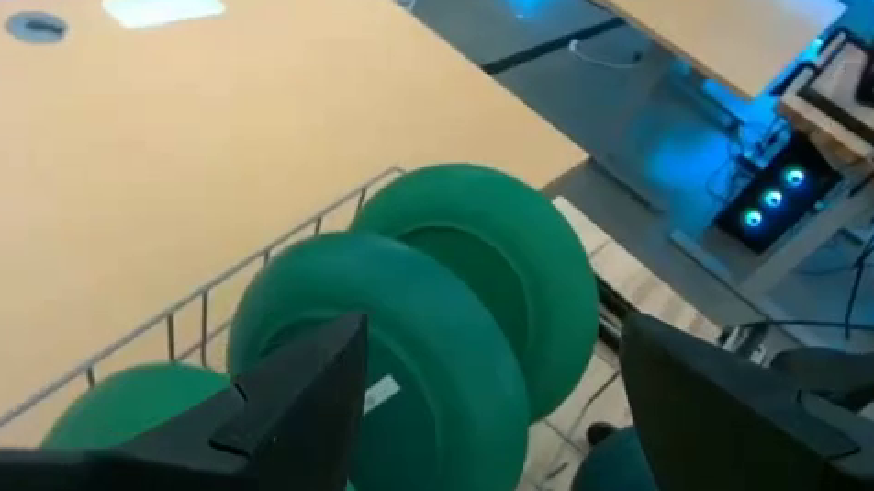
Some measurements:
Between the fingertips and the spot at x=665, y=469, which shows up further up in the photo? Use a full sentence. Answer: In the photo, the fingertips appear further up.
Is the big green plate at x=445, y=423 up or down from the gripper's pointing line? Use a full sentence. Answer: In the tool frame, pointing straight at the big green plate at x=445, y=423 requires the gripper to move down.
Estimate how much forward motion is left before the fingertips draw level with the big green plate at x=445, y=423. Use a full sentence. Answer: The approach-axis offset between the TCP and the big green plate at x=445, y=423 is 217 millimeters.
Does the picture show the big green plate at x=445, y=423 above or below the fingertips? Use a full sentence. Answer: In the picture, the big green plate at x=445, y=423 is below the fingertips.
